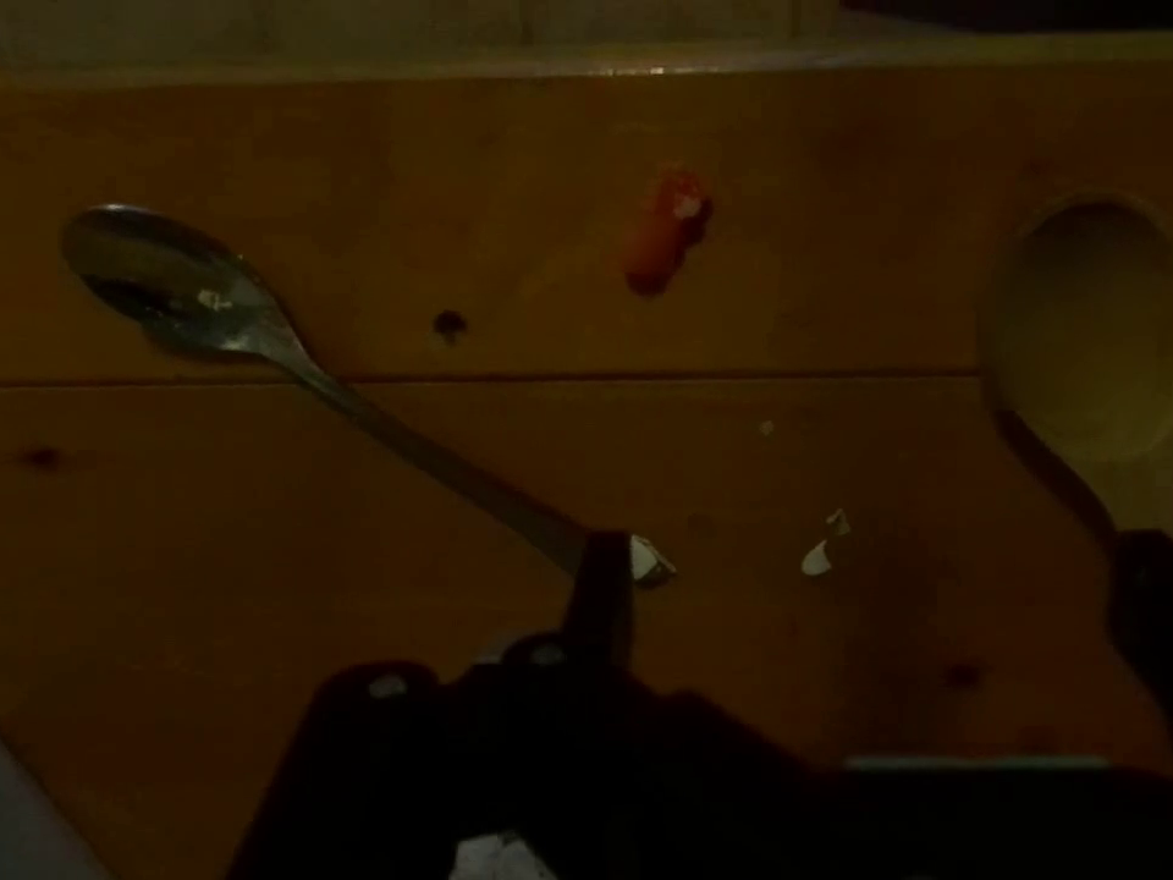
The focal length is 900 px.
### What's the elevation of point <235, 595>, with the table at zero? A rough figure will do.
0 inches

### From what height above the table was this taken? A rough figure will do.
10 inches

